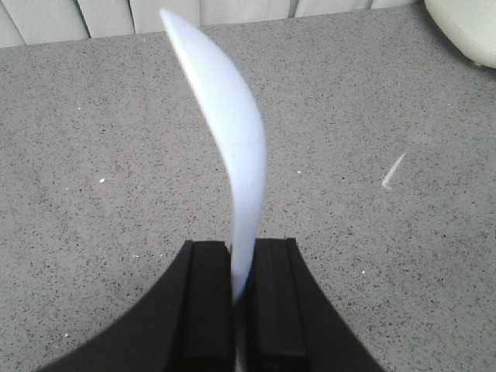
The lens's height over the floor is 36.4 centimeters.
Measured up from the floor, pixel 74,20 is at 3.0 centimeters.
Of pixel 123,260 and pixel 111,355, pixel 123,260 is lower.
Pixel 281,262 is 27.0 centimeters above the floor.
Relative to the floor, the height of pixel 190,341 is 28.1 centimeters.
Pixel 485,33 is 6.1 centimeters above the floor.
